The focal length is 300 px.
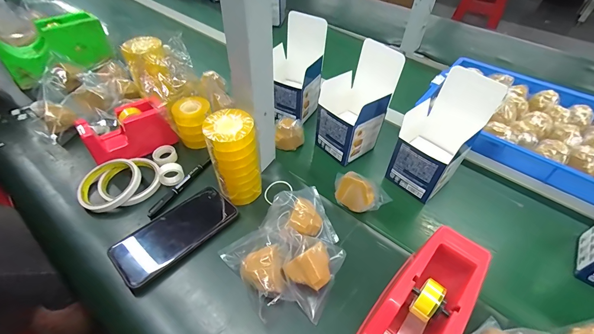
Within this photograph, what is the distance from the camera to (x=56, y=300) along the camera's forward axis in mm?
589

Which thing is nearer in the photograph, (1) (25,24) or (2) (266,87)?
(2) (266,87)

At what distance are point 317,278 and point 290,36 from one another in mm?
425

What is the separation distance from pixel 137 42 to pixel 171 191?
251mm

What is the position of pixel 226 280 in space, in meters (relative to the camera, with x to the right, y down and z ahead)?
(-0.089, 0.143, 0.374)

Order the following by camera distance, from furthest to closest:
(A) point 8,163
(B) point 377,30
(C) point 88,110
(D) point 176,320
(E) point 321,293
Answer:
(B) point 377,30 > (C) point 88,110 > (A) point 8,163 > (E) point 321,293 > (D) point 176,320

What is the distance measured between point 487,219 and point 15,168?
779 millimetres

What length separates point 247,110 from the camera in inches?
15.42

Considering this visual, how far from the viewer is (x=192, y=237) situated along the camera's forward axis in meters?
0.40

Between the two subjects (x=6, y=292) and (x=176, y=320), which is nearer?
(x=176, y=320)

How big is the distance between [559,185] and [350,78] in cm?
38.3

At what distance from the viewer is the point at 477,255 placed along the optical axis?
0.32 m

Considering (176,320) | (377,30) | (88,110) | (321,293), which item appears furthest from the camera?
(377,30)

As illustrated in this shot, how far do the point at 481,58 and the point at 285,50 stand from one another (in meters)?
0.54

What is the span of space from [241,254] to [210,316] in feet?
0.26

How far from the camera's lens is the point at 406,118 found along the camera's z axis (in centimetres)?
43.7

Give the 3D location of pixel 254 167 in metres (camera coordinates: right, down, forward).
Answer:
(-0.060, 0.000, 0.413)

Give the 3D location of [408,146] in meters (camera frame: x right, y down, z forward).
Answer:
(0.169, -0.032, 0.446)

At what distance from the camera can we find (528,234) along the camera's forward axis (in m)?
0.48

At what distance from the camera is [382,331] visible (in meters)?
0.29

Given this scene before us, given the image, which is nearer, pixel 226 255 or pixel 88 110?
pixel 226 255

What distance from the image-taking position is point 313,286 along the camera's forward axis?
352 millimetres

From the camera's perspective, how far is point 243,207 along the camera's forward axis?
45.8 cm
